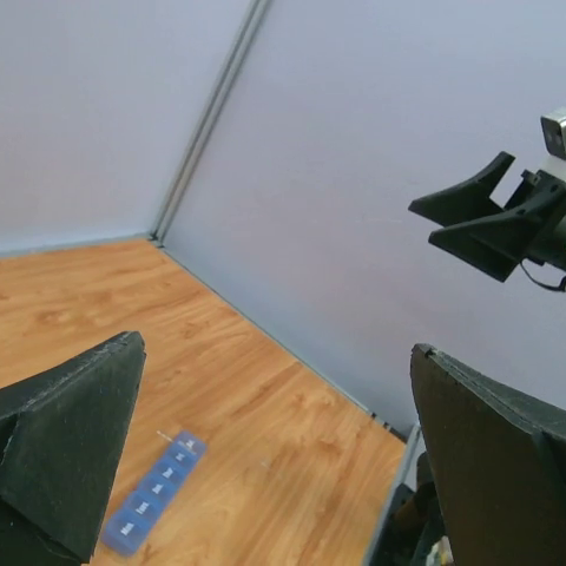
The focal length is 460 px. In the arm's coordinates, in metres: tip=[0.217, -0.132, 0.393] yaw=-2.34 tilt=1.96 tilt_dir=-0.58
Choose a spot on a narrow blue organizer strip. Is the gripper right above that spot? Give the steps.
Narrow blue organizer strip: pixel (157, 493)
Spot straight below the gripper: below the picture
Gap right in the picture ~ 0.031 m
Gap up in the picture ~ 0.231 m
Picture right, in the arm's axes = (cos(yaw), sin(yaw)) = (cos(-2.34), sin(-2.34)) = (-0.696, -0.718)
Picture up, in the arm's axes = (-sin(yaw), cos(yaw)) = (0.718, -0.696)
Move = gap right * picture right + gap up * picture up = 0.031 * (-0.696, -0.718) + 0.231 * (0.718, -0.696) = (0.144, -0.183) m
Goal = tip + move = (0.217, -0.132) + (0.144, -0.183) = (0.361, -0.315) m
Length of the move = sqrt(0.144**2 + (-0.183)**2) = 0.233 m
Lined up (within 0.02 m)? 0.233 >= 0.02, so no
